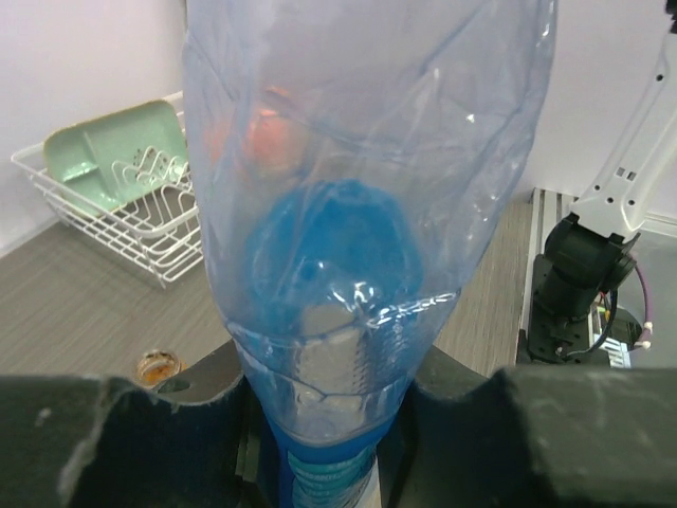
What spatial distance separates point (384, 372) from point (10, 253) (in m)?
0.711

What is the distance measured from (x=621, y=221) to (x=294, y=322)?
45.8 centimetres

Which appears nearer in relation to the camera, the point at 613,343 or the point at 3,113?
the point at 613,343

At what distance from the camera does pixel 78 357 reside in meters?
0.469

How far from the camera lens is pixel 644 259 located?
0.648 m

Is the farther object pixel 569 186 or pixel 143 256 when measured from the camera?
pixel 569 186

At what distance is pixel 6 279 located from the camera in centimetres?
55.5

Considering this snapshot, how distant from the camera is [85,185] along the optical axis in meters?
0.609

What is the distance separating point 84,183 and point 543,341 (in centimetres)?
67.0

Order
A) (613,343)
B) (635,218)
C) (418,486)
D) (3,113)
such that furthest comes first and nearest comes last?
(3,113), (613,343), (635,218), (418,486)

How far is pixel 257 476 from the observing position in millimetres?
71

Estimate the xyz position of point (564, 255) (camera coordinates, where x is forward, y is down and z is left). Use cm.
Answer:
(46.9, -0.1, -25.6)

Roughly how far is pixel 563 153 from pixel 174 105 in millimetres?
756

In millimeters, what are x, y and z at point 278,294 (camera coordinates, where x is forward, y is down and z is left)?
(76, 7, 11)

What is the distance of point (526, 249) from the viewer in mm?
657

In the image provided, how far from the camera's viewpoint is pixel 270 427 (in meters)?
0.081

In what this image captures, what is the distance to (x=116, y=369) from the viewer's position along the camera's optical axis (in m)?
0.460
